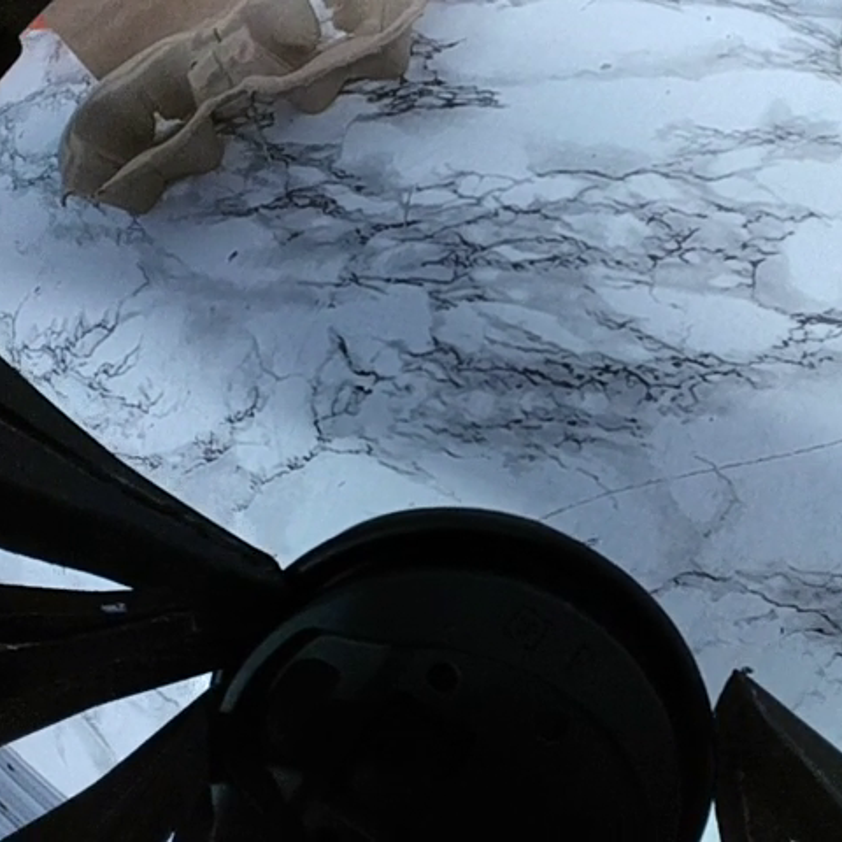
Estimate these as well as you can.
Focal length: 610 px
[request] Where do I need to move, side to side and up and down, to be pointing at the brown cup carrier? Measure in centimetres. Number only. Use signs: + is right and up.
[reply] [-19.1, +10.7]
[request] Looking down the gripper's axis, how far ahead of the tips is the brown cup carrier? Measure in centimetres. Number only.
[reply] 26.7
